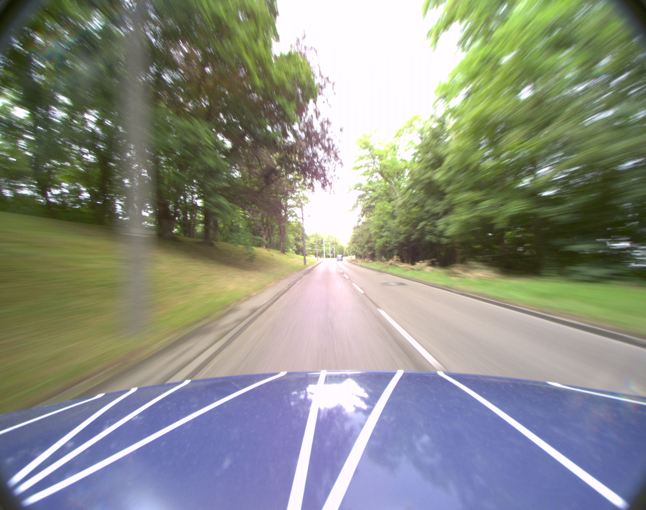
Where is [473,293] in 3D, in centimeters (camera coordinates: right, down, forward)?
(517, 126, 784)

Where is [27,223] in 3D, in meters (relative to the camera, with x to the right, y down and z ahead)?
(-11.56, -1.32, 8.82)

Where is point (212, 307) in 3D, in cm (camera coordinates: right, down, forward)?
(-331, 149, 672)

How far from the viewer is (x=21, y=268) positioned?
5.23 metres

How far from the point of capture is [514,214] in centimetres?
782

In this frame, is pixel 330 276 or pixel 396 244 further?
pixel 396 244

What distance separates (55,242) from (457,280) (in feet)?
49.8

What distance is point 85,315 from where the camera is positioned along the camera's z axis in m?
4.62

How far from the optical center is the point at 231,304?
7358mm

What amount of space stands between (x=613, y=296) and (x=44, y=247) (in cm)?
1521

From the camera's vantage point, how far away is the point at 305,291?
34.9ft

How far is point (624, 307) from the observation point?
4.70 metres

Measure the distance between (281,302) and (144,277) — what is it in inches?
182

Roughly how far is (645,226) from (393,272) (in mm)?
11345

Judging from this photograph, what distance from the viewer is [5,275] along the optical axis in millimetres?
4755

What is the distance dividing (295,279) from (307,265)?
65.8 feet

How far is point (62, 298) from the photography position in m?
4.86

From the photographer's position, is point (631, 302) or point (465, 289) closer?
point (631, 302)

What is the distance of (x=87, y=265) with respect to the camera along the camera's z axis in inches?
269

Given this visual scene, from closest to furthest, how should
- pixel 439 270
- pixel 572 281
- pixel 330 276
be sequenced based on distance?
1. pixel 572 281
2. pixel 439 270
3. pixel 330 276

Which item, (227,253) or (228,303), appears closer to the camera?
(228,303)

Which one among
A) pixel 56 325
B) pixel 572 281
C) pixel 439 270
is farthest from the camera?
pixel 439 270

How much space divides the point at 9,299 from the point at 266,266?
54.2 feet
